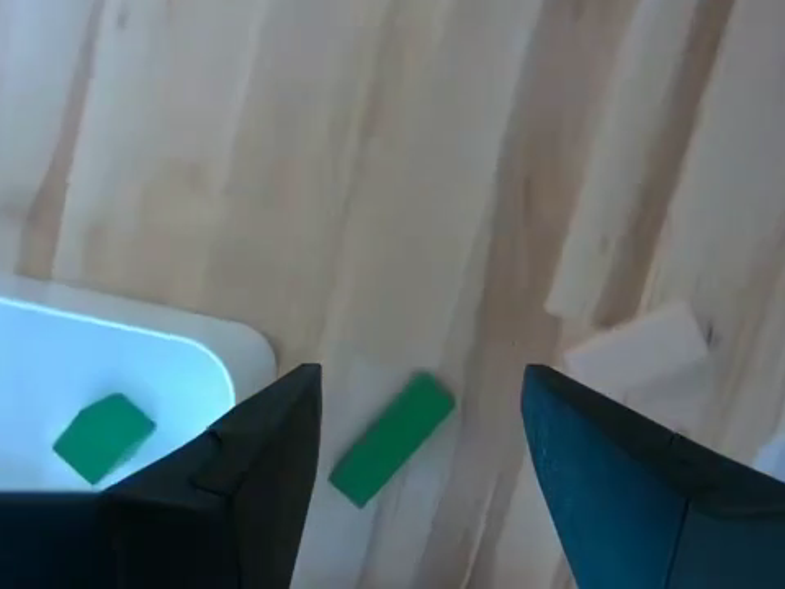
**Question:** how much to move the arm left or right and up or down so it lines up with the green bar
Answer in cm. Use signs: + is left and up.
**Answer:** [+0.6, -10.3]

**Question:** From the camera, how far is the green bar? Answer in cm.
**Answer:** 27.1

